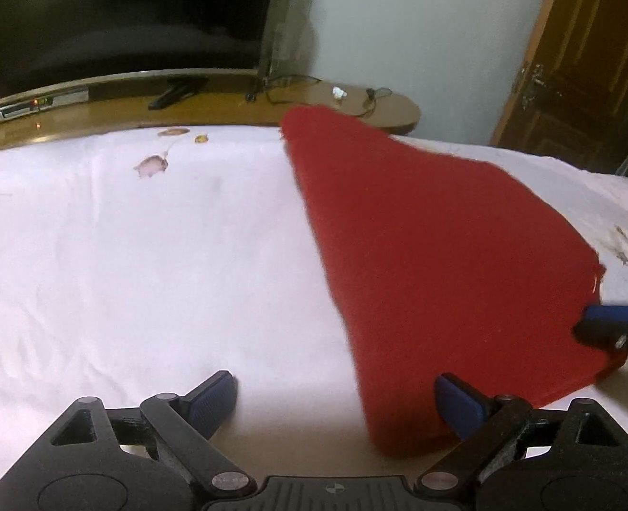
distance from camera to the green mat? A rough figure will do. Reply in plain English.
I can't find the green mat in this picture.

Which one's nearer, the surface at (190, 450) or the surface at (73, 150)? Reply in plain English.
The surface at (190, 450) is closer.

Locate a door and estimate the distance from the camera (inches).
(589, 58), 36 inches

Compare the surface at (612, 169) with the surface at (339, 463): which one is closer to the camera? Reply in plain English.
The surface at (339, 463), it seems.

